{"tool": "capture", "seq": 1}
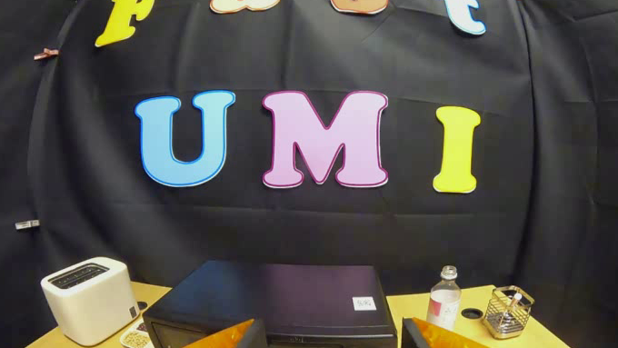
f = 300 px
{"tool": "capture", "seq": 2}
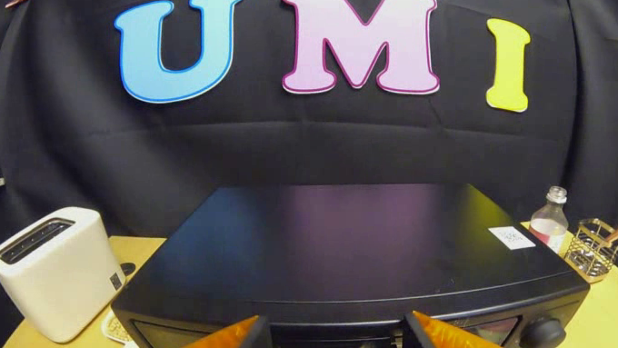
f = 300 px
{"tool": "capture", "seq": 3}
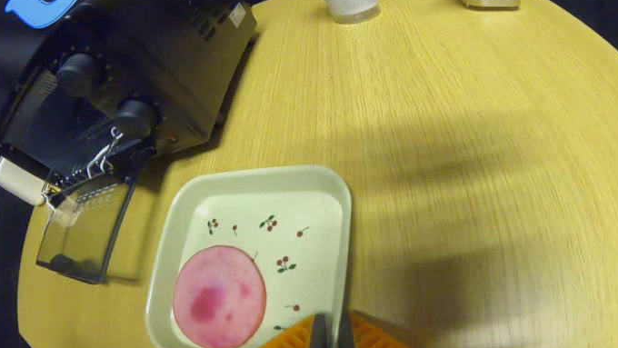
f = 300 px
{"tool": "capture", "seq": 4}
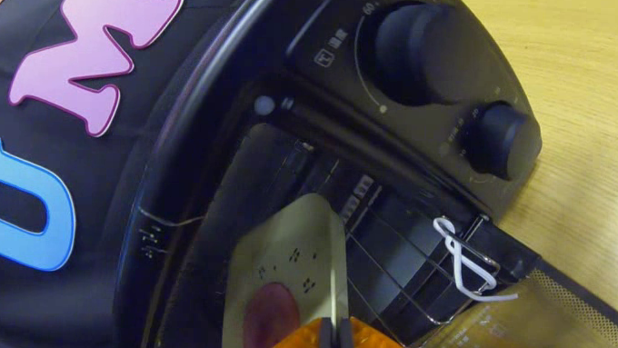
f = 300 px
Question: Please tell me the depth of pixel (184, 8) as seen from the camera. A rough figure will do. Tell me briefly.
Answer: About 49 cm.

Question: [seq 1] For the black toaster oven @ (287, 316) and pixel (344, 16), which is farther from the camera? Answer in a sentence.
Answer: Pixel (344, 16) lies farther out.

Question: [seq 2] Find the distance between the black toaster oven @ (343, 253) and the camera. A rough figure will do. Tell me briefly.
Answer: Somewhere near 20 cm.

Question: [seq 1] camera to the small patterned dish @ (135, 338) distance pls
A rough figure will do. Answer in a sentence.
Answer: The camera is 43 cm from the small patterned dish @ (135, 338).

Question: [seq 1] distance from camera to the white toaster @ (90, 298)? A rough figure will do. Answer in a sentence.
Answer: I'd say 41 cm.

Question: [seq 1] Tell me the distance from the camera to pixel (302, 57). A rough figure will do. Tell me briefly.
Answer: 82 cm.

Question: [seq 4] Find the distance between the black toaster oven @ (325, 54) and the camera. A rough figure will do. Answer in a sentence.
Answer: I'd estimate 7 cm.

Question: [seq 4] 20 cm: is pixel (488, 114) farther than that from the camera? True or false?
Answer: false

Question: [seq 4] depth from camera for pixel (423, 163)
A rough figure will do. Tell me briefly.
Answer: Close to 10 cm.

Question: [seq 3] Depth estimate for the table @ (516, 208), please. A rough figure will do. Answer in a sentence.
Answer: Its depth is about 13 cm.

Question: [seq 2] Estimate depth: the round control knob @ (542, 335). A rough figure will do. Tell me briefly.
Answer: Roughly 12 cm.

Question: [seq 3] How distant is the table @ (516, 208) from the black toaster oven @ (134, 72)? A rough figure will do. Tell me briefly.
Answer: Best guess: 27 cm.

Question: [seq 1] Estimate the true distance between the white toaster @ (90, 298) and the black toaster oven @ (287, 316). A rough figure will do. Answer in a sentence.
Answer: My estimate is 43 cm.

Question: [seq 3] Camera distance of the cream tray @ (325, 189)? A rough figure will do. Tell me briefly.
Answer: 19 cm or so.

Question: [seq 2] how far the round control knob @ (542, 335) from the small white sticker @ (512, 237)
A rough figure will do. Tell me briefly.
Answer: About 10 cm apart.

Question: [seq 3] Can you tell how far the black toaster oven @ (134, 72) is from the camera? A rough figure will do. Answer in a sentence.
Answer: The black toaster oven @ (134, 72) sits about 18 cm away.

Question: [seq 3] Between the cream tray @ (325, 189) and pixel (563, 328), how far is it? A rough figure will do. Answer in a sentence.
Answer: My estimate is 17 cm.

